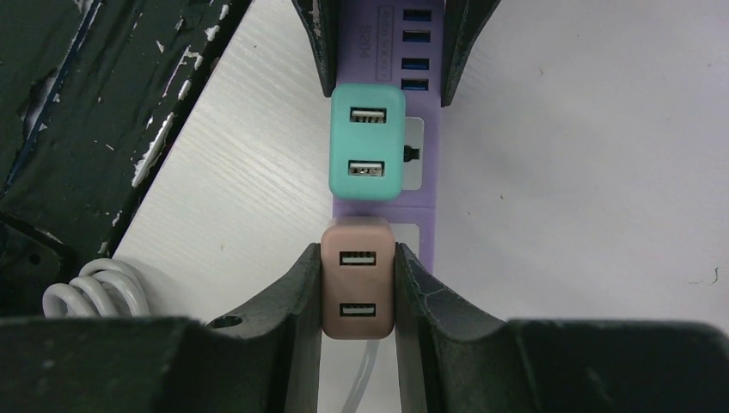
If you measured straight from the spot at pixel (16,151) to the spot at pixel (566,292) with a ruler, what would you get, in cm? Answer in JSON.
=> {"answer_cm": 31.9}
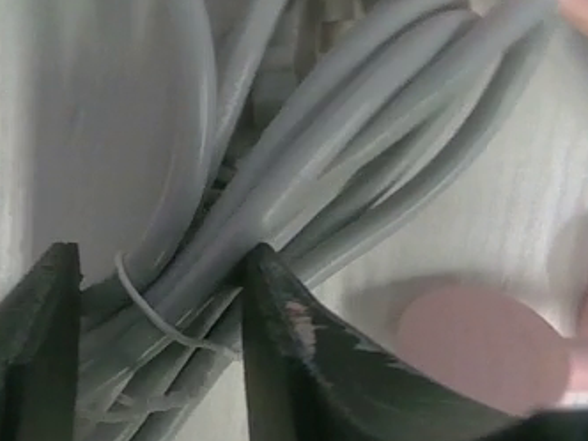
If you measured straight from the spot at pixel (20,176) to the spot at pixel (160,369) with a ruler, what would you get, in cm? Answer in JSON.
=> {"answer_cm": 5.5}
